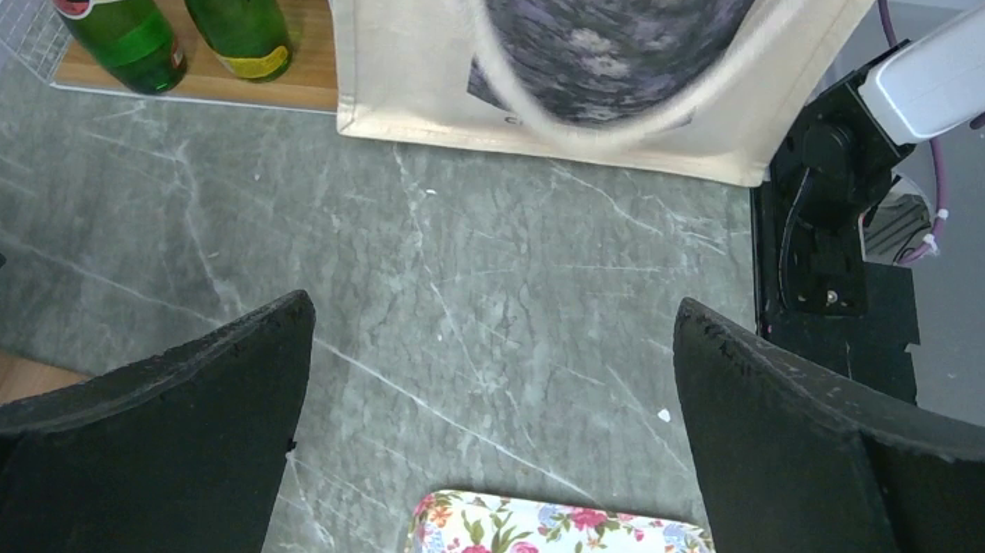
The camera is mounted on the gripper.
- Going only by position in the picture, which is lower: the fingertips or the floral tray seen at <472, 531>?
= The floral tray seen at <472, 531>
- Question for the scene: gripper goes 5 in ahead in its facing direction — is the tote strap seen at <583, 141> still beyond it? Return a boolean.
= True
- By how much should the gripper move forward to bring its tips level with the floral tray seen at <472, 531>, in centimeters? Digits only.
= 2.3
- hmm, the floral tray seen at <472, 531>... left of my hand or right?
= left
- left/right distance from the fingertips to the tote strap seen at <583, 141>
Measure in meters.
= right 0.054
